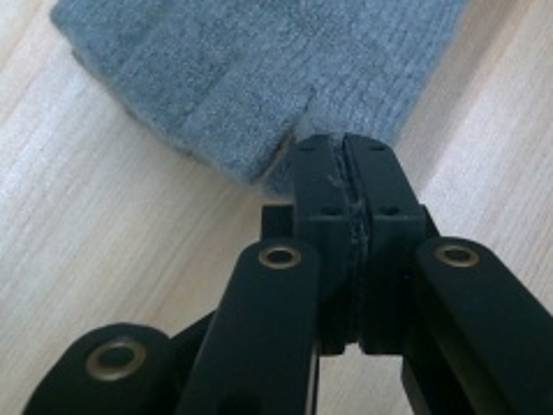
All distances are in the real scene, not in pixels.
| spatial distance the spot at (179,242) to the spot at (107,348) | 98 millimetres |
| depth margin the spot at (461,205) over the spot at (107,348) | 104 millimetres |
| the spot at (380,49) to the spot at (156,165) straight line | 80 millimetres |
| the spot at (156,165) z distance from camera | 161 millimetres |
